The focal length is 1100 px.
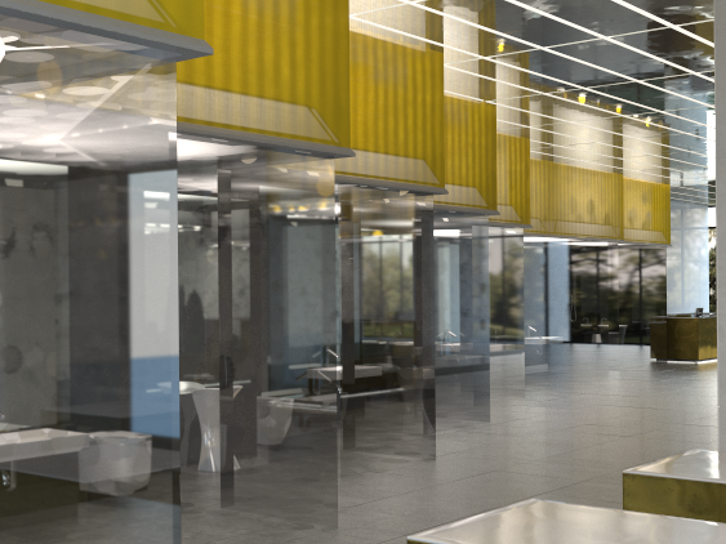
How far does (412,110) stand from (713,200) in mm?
33897

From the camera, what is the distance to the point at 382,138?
15.3m

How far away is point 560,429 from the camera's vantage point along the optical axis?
67.7 ft

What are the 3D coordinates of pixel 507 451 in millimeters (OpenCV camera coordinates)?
(2078, 2739, 17669)

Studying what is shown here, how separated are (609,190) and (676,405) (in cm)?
1081

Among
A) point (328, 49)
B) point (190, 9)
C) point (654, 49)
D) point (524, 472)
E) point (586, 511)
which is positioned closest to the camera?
point (190, 9)

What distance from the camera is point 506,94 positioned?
20.6 metres

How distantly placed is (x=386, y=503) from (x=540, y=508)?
6288 mm

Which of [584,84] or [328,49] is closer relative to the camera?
[328,49]

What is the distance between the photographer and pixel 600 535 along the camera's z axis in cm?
629

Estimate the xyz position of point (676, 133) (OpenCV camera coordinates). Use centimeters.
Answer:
(666, -304, 2672)

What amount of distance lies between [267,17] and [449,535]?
6.02 metres

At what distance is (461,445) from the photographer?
18283 millimetres

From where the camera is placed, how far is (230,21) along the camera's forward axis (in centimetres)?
1010

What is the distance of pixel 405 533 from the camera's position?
1154cm

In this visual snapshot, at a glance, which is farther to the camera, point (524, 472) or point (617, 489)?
point (524, 472)

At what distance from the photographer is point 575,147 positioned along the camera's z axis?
2869 cm

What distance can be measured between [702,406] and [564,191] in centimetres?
873

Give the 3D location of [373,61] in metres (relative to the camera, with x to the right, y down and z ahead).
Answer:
(0.09, -2.80, 15.13)

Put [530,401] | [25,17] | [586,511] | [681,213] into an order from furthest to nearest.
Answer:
[681,213] → [530,401] → [586,511] → [25,17]

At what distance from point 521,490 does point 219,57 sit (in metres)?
7.06

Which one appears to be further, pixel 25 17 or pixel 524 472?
pixel 524 472

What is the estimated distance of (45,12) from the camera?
17.6 feet
